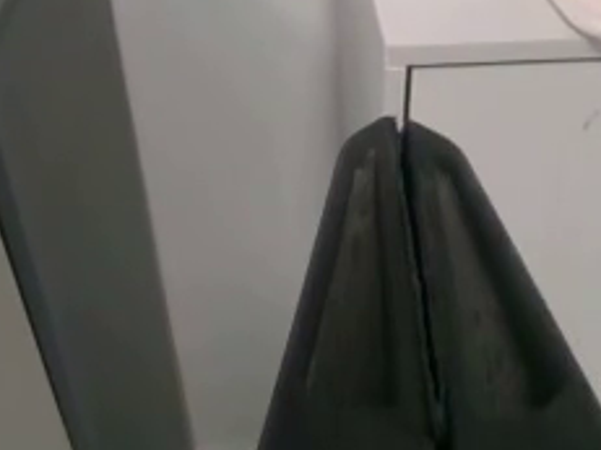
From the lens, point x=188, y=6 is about 23.5 inches away.
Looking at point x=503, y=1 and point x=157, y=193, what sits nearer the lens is point x=503, y=1.
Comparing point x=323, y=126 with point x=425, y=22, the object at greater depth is point x=323, y=126.
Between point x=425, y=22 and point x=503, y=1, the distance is 1.5 inches.
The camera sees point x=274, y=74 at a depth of 25.0 inches.
